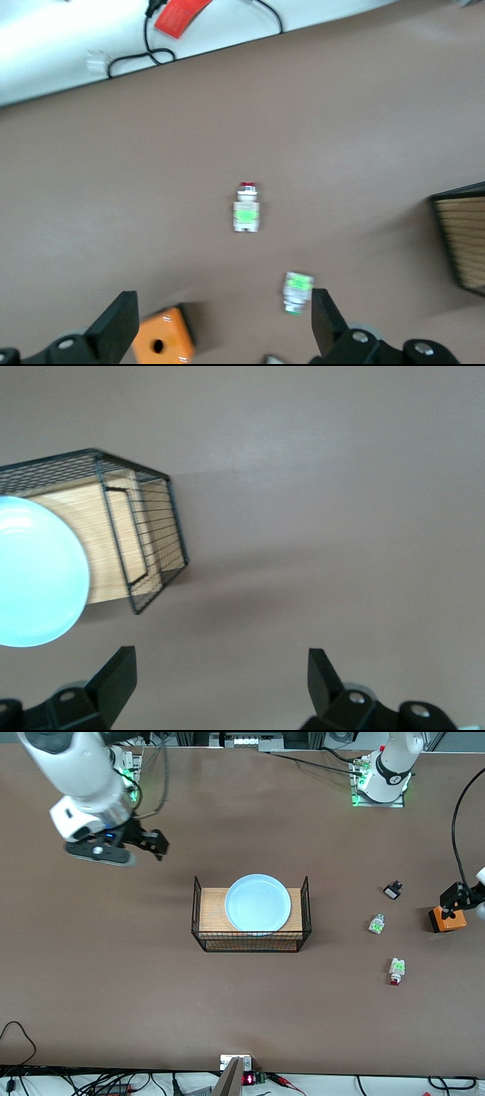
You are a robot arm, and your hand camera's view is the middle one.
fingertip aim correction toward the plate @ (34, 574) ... left by 0.253 m; up by 0.003 m
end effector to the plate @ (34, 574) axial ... 0.208 m
